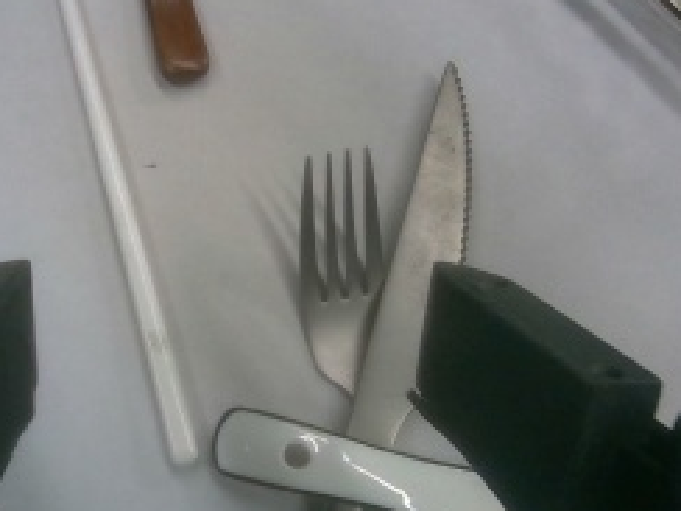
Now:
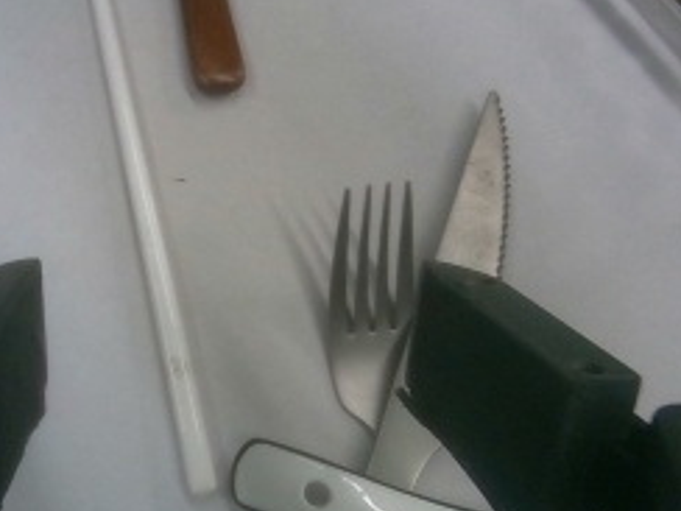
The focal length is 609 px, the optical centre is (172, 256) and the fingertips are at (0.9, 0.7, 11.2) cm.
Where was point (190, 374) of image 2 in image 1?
[168, 349]
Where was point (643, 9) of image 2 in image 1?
out of view
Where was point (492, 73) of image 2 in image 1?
[449, 47]
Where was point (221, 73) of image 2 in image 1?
[185, 61]
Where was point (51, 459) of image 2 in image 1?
[36, 441]
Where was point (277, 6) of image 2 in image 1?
out of view
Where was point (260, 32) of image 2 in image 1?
[223, 22]
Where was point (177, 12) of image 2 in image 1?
[142, 8]
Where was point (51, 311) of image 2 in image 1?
[38, 306]
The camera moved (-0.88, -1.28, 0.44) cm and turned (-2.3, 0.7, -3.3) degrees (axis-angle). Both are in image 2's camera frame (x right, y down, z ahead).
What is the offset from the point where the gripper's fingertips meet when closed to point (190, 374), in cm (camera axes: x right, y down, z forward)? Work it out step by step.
In image 1: (168, 349)
Lens distortion: small
Without the rotation = (168, 349) rotated by (2.3, -0.7, 3.3) degrees = (156, 324)
Disparity in y = 324 - 374 = -50 px
Pixels from centre = 324 - 256 = 68 px
Depth = (focal length * move down - pixels from centre * move ahead) / disparity = (609 * (-1.28) - 68 * 0.44) / (-50) = (-779.52 - 29.92) / (-50) = -809.44 / (-50) = 16.2 cm
Right of the camera = (x - centre x) * depth / focal length = (190 - 172) * 16.2 / 609 = 0.5 cm
Down from the camera = (y - centre y) * depth / focal length = (374 - 256) * 16.2 / 609 = 3.1 cm
From the fingertips = (right, down, depth) - fingertips = (0.5, 3.1, 16.2) - (0.9, 0.7, 11.2) = (-0.4, 2.4, 5.0) cm
Between the fingers? no
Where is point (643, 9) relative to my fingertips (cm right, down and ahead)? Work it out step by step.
In image 1: out of view, so can't triangulate
Depth ≈ 19.2 cm
Right of the camera ≈ 15.0 cm
Down from the camera ≈ -7.9 cm
From the fingertips = (right, down, depth) - fingertips = (15.0, -7.9, 19.2) - (0.9, 0.7, 11.2) = (14.1, -8.6, 8.0) cm
Between the fingers? no
